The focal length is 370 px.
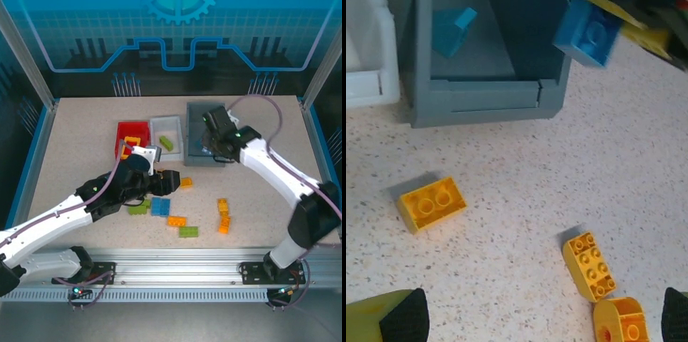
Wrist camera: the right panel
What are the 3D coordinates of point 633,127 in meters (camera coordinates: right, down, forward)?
(0.159, -0.060, 0.493)

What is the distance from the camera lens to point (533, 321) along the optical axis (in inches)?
12.93

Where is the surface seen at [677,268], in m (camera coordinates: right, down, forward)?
(0.195, 0.118, 0.429)

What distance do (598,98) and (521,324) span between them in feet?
0.99

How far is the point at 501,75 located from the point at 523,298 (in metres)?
0.24

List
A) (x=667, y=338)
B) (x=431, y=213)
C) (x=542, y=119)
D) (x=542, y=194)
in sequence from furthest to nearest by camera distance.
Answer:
(x=542, y=119) → (x=542, y=194) → (x=431, y=213) → (x=667, y=338)

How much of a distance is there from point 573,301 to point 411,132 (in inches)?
8.87

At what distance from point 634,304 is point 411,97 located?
0.28 m

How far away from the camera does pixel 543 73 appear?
1.260 feet

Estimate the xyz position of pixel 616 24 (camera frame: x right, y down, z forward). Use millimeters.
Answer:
(60, -89, 219)

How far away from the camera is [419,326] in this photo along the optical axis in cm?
9.3

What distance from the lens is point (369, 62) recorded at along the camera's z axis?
1.098ft

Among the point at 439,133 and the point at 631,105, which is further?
the point at 631,105

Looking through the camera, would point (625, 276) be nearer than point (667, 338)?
No

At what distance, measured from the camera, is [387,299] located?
0.08 meters

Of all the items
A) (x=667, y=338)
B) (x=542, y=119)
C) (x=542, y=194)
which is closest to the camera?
(x=667, y=338)

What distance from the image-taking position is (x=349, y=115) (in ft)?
1.08

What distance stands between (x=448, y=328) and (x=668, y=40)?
10.38 inches

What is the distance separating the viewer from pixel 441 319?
29.6 centimetres

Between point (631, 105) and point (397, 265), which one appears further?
point (631, 105)

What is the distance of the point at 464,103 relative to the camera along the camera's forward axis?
12.77 inches

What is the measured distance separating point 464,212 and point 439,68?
15.6cm

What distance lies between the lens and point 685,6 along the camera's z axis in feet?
0.49
